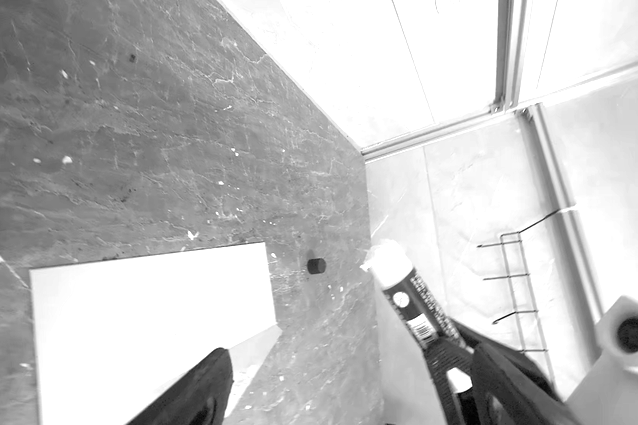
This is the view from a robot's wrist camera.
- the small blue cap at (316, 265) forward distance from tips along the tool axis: 30.7 cm
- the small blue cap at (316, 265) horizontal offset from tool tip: 5.9 cm to the left
